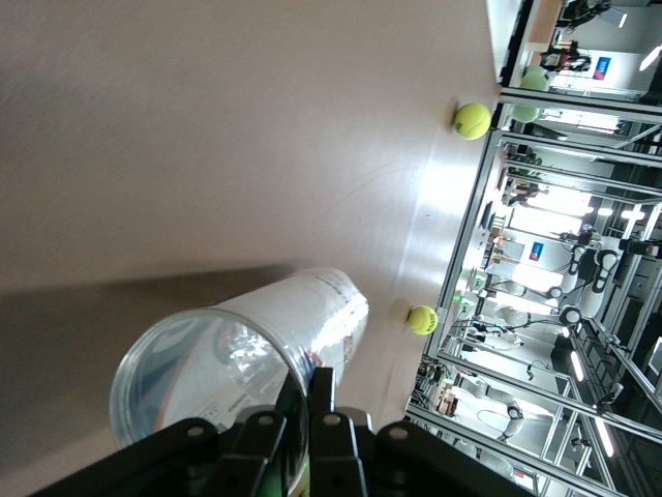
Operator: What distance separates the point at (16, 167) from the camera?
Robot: 0.137 meters
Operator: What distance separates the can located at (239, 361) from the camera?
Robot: 0.216 meters
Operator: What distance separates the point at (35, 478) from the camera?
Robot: 0.178 meters
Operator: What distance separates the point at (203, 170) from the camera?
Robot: 0.218 meters
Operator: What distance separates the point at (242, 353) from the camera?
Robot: 0.219 meters
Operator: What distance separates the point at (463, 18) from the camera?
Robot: 0.653 meters
